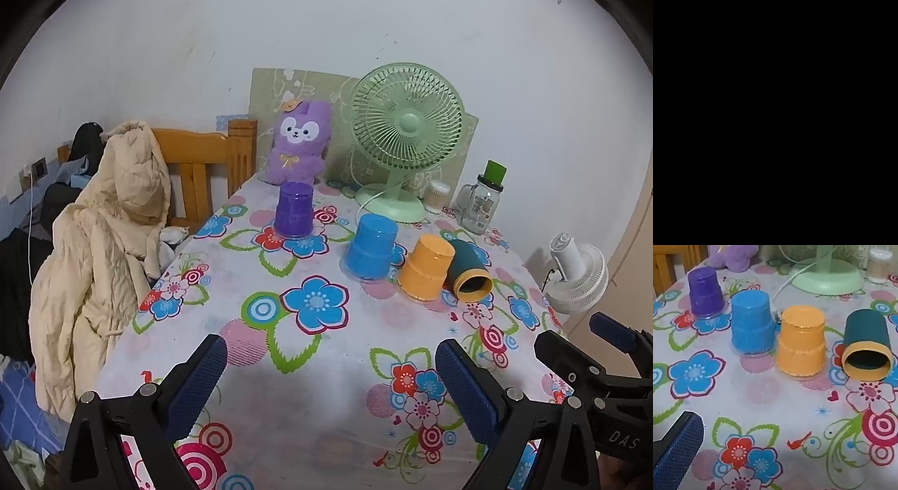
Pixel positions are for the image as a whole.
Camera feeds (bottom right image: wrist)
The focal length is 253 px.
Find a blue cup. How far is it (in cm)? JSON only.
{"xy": [753, 325], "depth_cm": 33.5}
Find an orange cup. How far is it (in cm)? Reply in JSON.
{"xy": [799, 347], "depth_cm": 30.5}
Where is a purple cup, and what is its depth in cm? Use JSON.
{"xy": [705, 293], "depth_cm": 40.8}
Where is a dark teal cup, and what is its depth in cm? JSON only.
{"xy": [867, 345], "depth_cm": 30.5}
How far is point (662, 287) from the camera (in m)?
0.75
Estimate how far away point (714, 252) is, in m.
0.58
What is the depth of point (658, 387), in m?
0.30
